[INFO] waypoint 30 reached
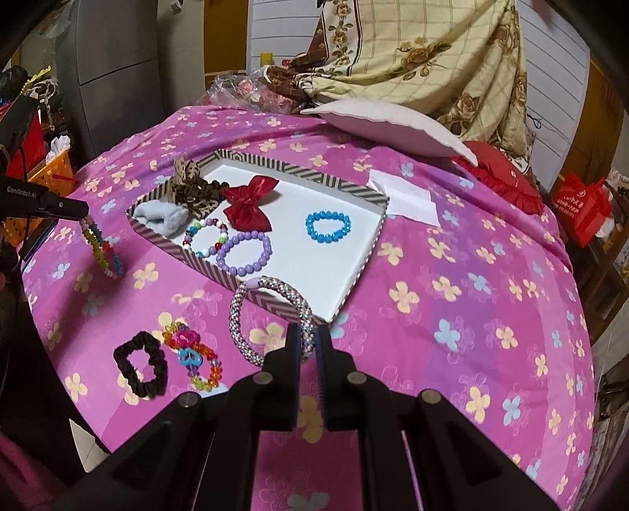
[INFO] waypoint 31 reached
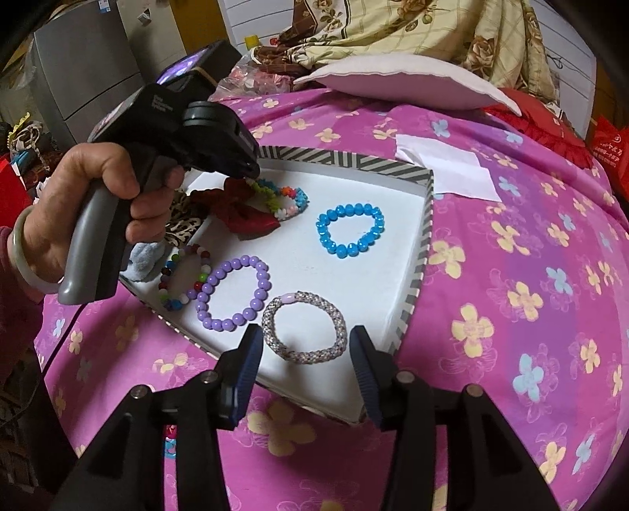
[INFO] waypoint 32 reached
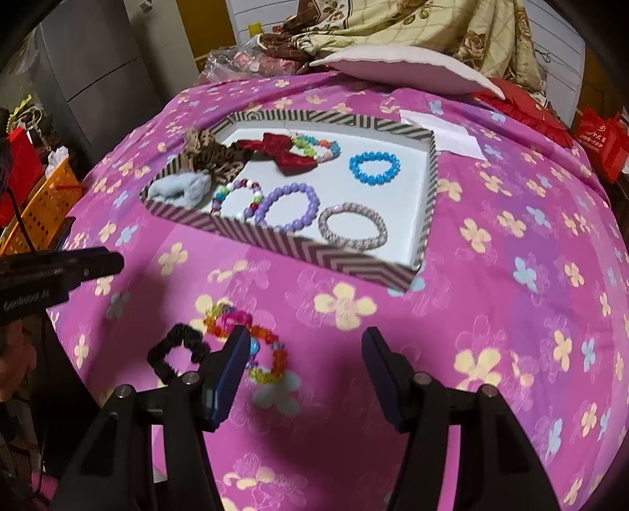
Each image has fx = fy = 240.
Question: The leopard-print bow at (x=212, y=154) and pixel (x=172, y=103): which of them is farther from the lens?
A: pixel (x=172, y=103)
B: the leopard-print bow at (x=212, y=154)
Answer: A

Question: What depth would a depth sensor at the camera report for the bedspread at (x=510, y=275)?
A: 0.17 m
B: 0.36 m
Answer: A

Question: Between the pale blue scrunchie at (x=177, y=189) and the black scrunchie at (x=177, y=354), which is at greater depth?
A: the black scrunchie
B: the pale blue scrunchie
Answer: B

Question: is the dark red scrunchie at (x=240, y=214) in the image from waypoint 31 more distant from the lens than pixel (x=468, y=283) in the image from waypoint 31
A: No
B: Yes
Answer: B

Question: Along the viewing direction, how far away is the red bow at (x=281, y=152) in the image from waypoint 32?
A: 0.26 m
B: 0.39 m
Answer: A

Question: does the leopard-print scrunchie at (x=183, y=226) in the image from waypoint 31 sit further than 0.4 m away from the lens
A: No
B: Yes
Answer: A

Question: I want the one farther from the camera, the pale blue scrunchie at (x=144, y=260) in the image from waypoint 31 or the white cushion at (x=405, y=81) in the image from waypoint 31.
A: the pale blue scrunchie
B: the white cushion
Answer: B

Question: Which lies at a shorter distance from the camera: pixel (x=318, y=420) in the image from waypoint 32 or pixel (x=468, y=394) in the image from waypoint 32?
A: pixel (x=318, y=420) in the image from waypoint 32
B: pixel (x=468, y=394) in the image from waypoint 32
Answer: B

